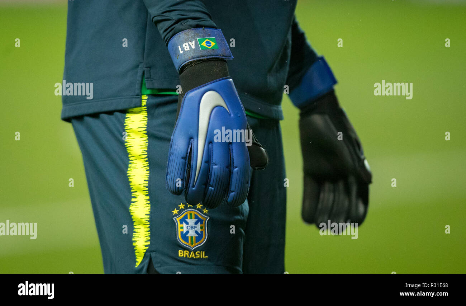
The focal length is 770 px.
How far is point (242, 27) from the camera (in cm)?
129.1
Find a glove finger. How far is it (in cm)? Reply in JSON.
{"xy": [198, 172], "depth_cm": 110.4}
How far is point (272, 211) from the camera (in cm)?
137.1
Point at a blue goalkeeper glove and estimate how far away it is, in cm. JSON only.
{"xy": [209, 126], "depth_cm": 110.8}
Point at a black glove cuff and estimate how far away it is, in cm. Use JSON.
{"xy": [200, 75], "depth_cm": 111.7}
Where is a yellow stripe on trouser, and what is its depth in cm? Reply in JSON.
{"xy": [138, 175], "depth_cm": 121.0}
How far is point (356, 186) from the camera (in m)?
1.652
